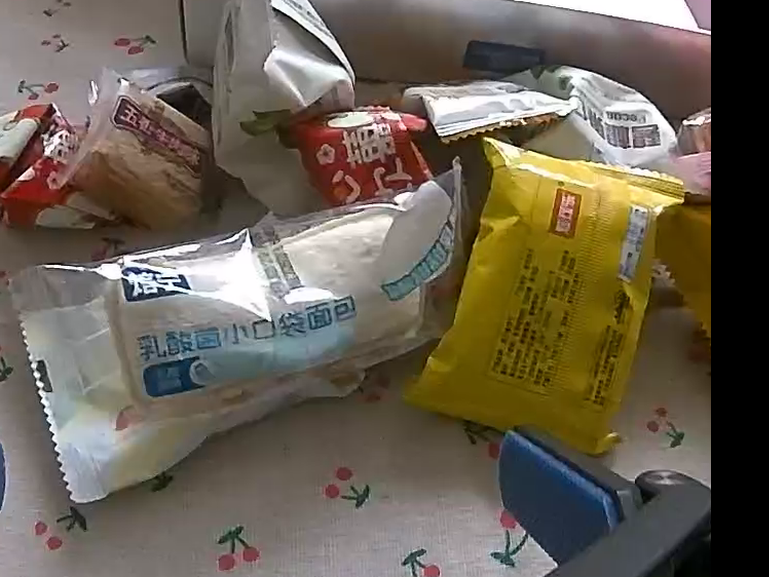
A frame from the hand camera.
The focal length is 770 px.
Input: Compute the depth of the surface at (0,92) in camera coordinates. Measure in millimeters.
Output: 280
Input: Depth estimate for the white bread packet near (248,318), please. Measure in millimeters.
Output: 189
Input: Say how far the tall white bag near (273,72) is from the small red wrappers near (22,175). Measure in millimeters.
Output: 86
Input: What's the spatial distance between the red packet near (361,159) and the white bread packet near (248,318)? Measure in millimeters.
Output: 58
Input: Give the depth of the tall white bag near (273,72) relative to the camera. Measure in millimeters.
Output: 195
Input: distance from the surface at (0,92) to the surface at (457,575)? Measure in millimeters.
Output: 248
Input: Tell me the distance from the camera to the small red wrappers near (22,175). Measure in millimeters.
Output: 215
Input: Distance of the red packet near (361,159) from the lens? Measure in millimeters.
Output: 214
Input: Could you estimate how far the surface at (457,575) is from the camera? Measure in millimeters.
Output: 189
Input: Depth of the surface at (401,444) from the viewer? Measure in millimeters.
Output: 211
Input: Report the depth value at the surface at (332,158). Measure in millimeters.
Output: 217
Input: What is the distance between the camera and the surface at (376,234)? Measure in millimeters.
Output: 201
